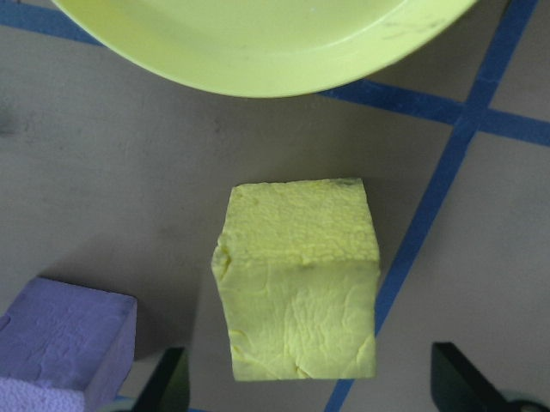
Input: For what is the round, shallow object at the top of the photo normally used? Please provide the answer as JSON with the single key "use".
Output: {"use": "holding or serving food"}
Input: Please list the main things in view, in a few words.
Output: Yellow dish, yellow block, purple block, blue tape, gripper fingers
Input: How far is point <166, 275> located from the yellow block seen at <296, 278>? Spell it out.
Output: Eleven centimetres.
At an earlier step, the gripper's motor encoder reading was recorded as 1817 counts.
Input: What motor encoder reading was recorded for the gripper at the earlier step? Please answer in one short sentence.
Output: The recorded encoder reading was 1817 counts.
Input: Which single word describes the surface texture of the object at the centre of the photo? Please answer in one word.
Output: Wrinkled
Input: What depth would a depth sensor at the camera report for the yellow block seen at <296, 278>? Spell it out.
Output: Fourteen centimetres.
Input: Can you tell me which is farther away, point <409, 35> or point <205, 322>?
Output: Point <205, 322>.
